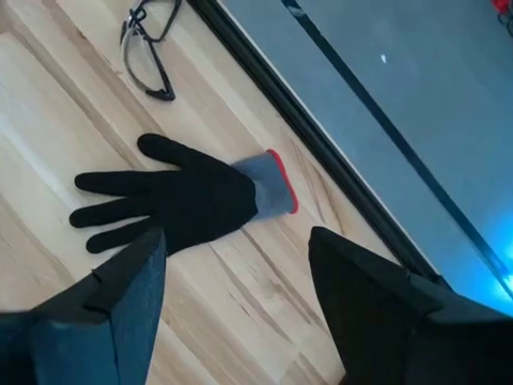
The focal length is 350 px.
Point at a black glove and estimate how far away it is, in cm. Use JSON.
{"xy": [201, 199], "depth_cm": 37.0}
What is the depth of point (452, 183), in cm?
177.0
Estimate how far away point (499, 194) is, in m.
1.876
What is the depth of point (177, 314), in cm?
35.0
